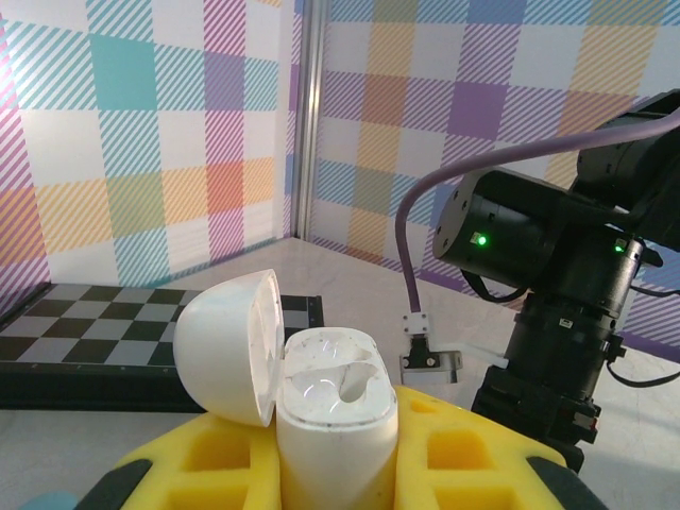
The point at 363,167 lies at roughly 34 in from the camera.
The point at 560,113 lies at roughly 25 in from the camera.
The point at 640,115 lies at roughly 10 in from the camera.
The point at 99,111 lies at roughly 21 in from the camera.
